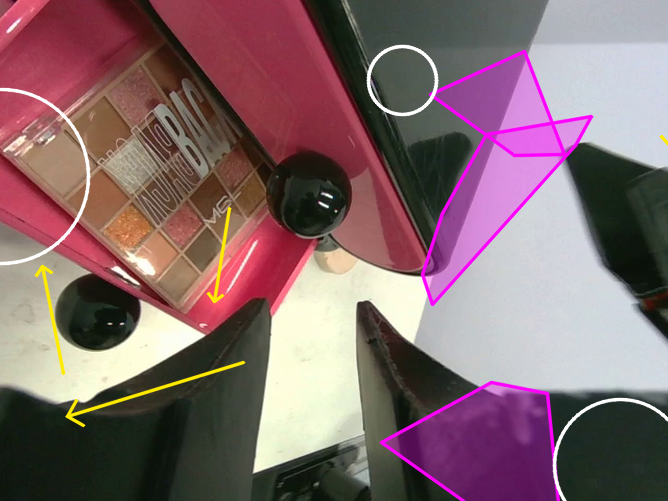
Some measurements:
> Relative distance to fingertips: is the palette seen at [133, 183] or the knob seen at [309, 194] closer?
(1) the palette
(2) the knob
(2)
